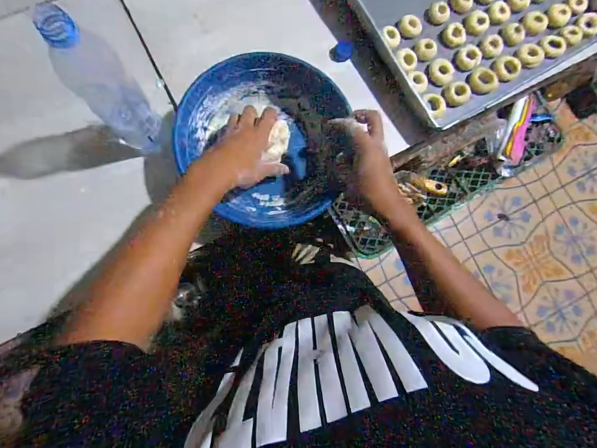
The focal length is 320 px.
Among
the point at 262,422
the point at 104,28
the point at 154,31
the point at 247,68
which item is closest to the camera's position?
the point at 262,422

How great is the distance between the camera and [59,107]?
0.65 meters

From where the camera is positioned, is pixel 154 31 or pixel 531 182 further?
pixel 531 182

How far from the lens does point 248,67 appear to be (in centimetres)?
49.7

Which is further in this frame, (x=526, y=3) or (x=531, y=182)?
(x=531, y=182)

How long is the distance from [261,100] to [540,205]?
165.1cm

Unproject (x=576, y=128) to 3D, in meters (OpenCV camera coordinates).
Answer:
(1.345, -0.460, 1.538)

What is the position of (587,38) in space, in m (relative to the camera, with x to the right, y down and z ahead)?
(0.565, -0.363, 0.622)

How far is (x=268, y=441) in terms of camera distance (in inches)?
8.72

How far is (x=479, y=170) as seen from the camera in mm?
753

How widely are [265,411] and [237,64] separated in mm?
462

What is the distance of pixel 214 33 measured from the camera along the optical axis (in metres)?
0.69

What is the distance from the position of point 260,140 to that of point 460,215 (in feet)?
4.27

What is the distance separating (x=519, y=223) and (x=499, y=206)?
0.406ft

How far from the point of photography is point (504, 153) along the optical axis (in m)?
0.73

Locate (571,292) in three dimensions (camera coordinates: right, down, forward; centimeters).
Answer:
(135.0, 33.9, 157.4)

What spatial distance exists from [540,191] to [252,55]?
5.576ft

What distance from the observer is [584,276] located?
1.57 meters

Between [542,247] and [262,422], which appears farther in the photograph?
[542,247]

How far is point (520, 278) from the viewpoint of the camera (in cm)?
157.3

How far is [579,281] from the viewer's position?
1562mm

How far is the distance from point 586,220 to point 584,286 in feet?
1.08

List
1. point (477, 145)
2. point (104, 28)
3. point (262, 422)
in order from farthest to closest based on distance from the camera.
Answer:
point (477, 145) > point (104, 28) > point (262, 422)
